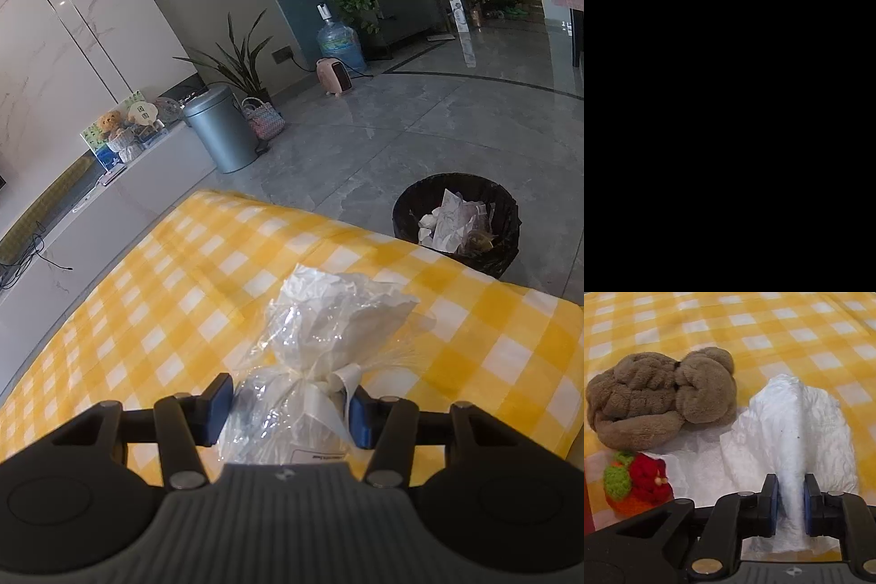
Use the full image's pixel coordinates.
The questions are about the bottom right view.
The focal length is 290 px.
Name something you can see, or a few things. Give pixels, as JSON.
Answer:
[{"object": "crumpled white plastic bag", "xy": [792, 421]}]

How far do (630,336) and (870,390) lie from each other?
0.895ft

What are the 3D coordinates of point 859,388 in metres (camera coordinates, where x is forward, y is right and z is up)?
(0.267, 0.127, 0.049)

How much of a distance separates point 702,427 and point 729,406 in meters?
0.029

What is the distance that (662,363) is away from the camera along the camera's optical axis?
0.212m

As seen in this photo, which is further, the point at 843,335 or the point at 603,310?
the point at 603,310

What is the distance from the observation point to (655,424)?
20.6 cm

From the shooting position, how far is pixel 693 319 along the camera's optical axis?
334 millimetres

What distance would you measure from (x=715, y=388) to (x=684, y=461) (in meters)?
0.059

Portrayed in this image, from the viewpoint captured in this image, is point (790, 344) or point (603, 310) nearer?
point (790, 344)

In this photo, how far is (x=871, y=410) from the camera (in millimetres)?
251

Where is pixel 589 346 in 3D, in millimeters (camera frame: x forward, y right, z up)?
(308, -173, 102)

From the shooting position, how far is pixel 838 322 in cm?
33.4

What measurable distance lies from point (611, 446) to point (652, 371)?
61mm

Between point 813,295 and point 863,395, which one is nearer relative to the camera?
point 863,395

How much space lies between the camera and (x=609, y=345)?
30.8cm

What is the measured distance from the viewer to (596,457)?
0.221 m

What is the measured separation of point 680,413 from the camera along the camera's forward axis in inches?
8.52
